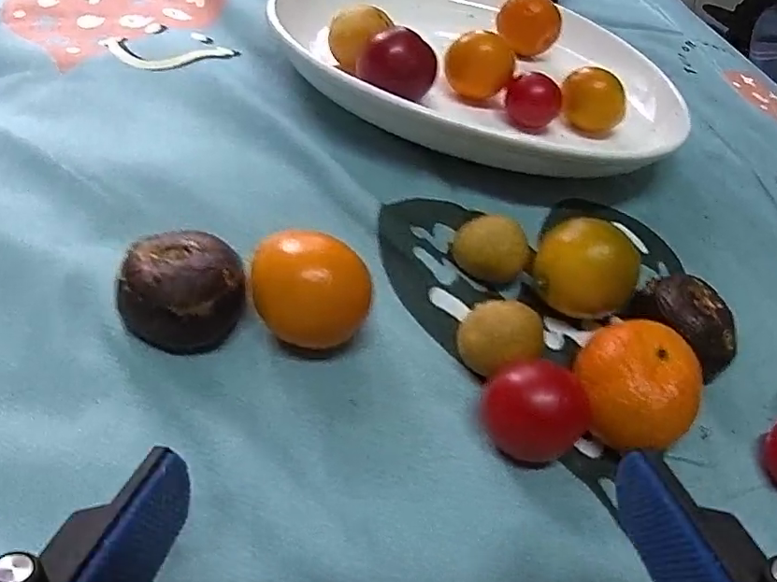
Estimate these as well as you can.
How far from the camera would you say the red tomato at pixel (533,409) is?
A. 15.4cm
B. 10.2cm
A
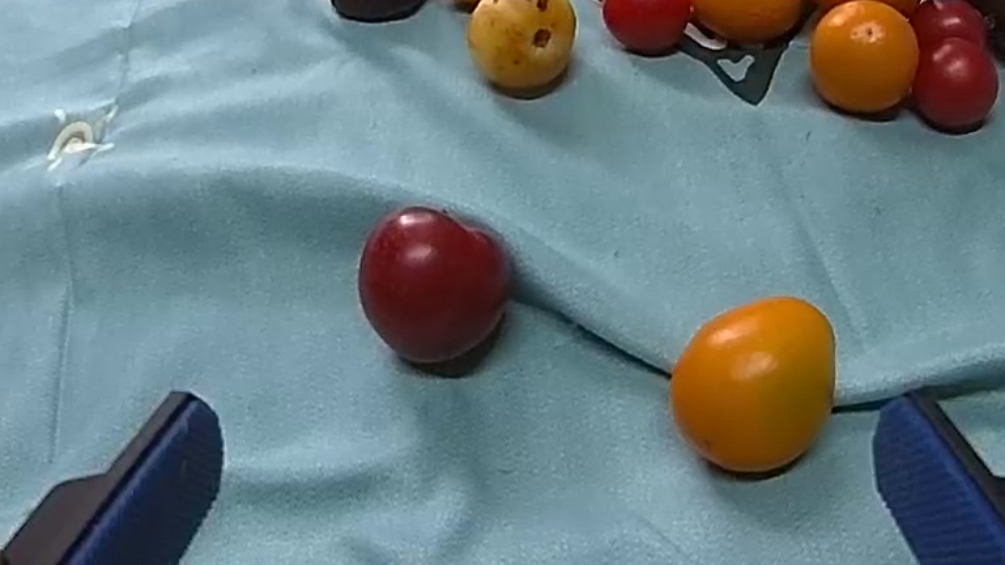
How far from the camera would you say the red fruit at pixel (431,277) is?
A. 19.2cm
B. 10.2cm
A
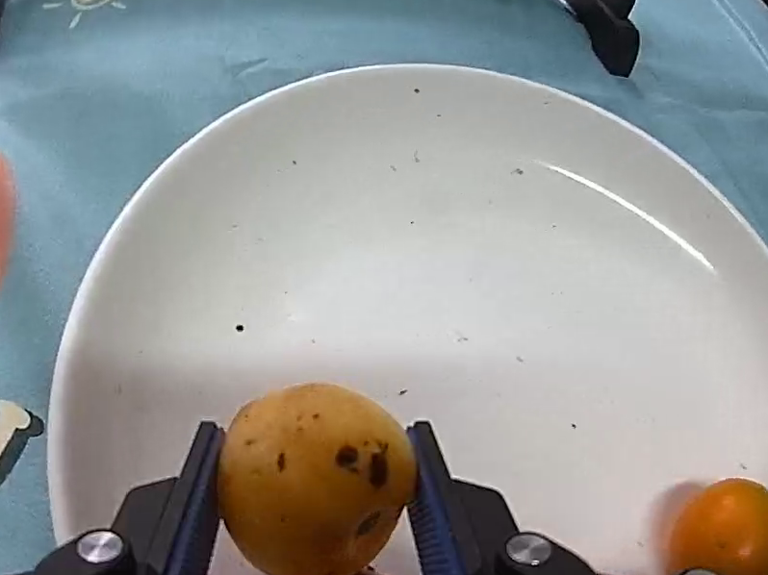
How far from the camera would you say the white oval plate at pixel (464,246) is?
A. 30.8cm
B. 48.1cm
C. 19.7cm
C
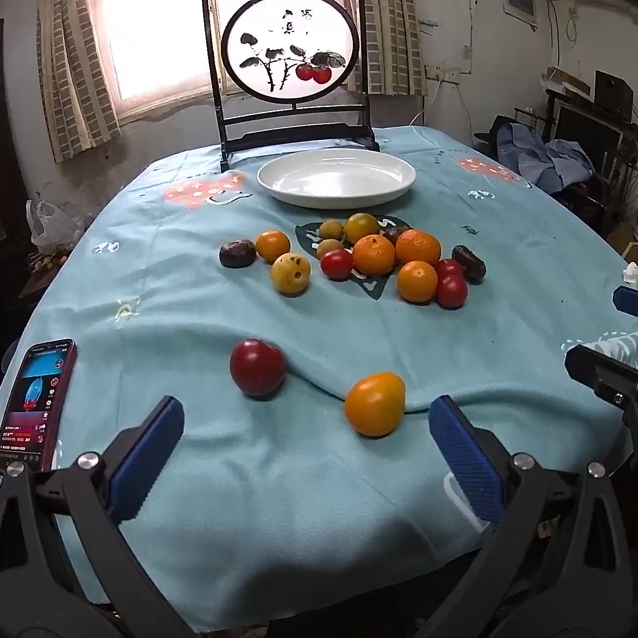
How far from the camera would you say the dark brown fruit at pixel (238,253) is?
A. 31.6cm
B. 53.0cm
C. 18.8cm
A
